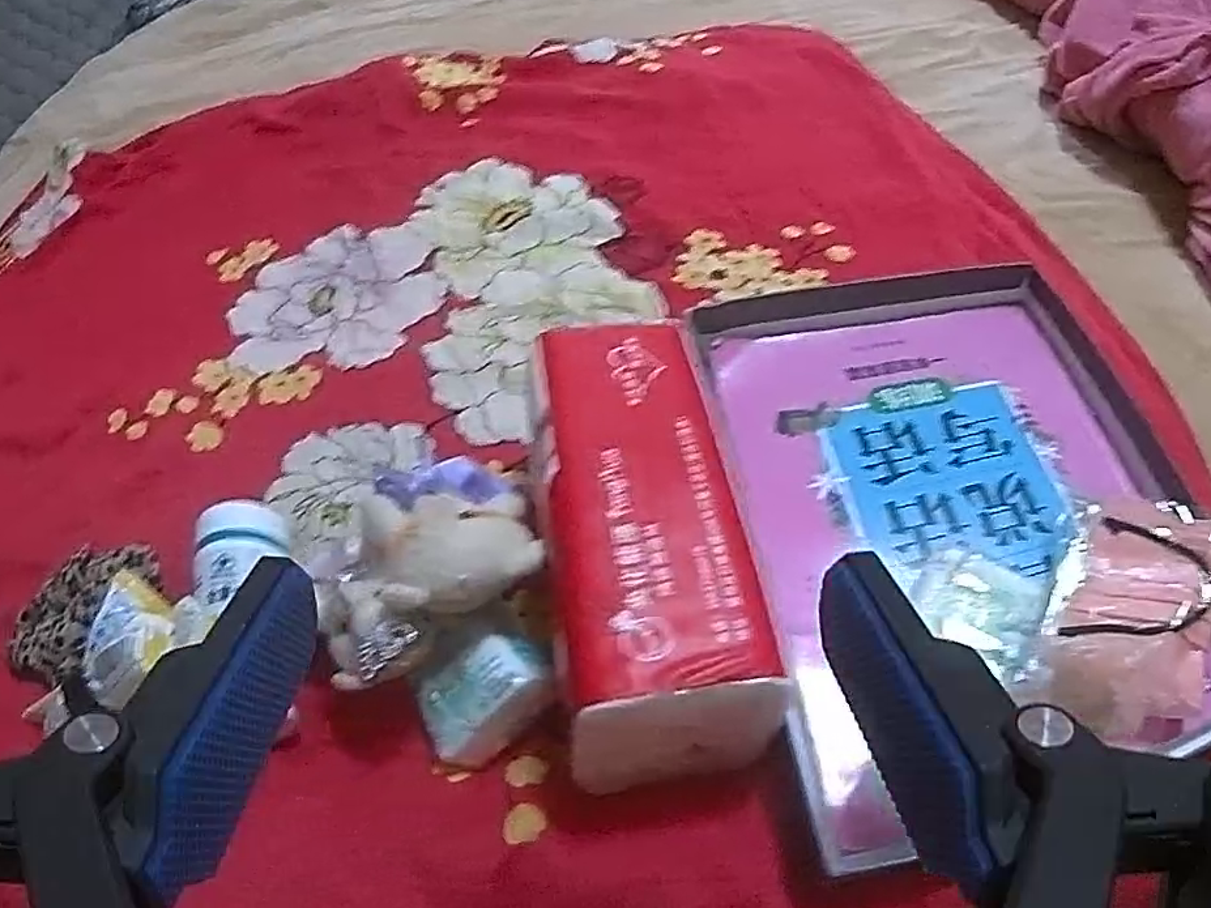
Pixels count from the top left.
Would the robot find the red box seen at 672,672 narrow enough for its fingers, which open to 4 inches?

yes

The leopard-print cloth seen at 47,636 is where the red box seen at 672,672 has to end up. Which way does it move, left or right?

left

